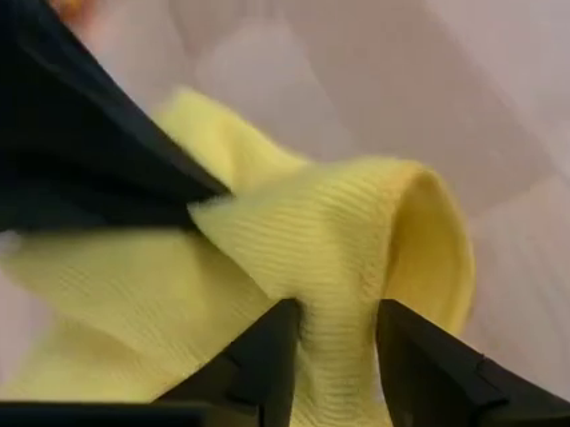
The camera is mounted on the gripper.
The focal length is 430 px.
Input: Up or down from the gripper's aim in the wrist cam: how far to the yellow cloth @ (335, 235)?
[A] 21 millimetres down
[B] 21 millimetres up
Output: B
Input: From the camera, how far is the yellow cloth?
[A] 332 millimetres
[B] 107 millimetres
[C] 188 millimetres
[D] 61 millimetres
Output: B
